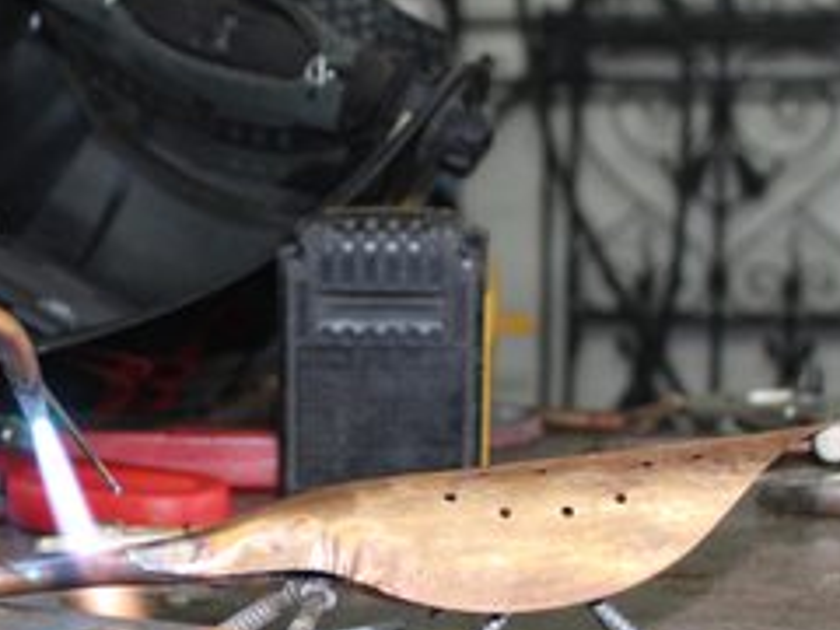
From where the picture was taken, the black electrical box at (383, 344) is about 1.4 m away.
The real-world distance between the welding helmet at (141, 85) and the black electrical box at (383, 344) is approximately 0.3 m.
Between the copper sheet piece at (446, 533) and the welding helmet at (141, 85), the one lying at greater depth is the welding helmet.
